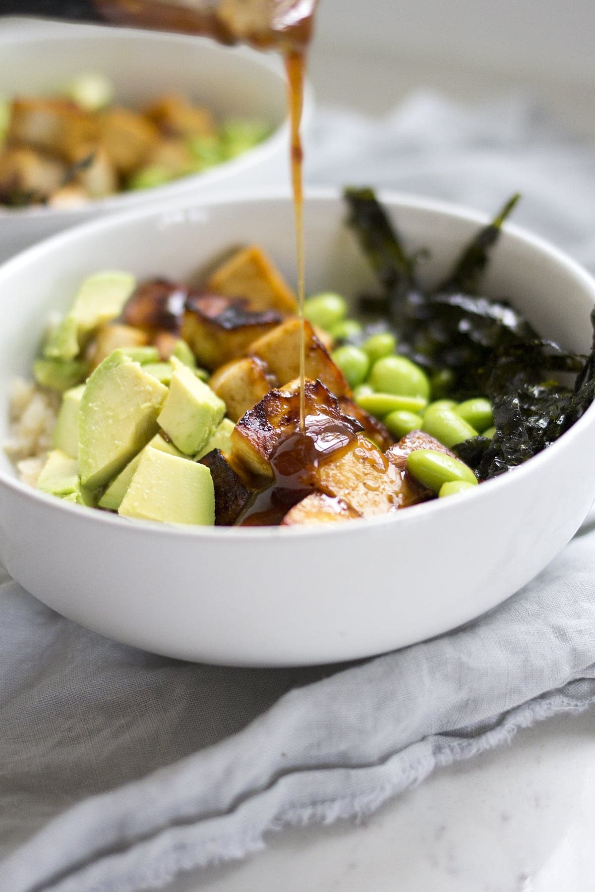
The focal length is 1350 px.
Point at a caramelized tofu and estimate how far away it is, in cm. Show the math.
Location: (277, 423)
Edge pixels: (231, 457), (327, 389)
Size in the image = √((327 - 231)² + (457 - 389)²) = 118 px
Real size ≈ 2.8 cm
Depth = focal length · real size / size in the image = 1350 · 2.8 / 118 = 32.0 cm
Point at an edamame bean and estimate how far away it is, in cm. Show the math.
Location: (438, 469)
Edge pixels: (407, 461), (476, 479)
Size in the image = √((476 - 407)² + (479 - 461)²) = 71 px
Real size ≈ 1.7 cm
Depth = focal length · real size / size in the image = 1350 · 1.7 / 71 = 32.3 cm
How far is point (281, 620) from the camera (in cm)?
28.9
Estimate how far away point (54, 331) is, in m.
0.39
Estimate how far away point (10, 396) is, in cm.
37.5
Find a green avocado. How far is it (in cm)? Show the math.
Location: (116, 418)
Edge pixels: (93, 489), (134, 362)
Size in the image = √((134 - 93)² + (489 - 362)²) = 133 px
Real size ≈ 3.3 cm
Depth = focal length · real size / size in the image = 1350 · 3.3 / 133 = 33.5 cm
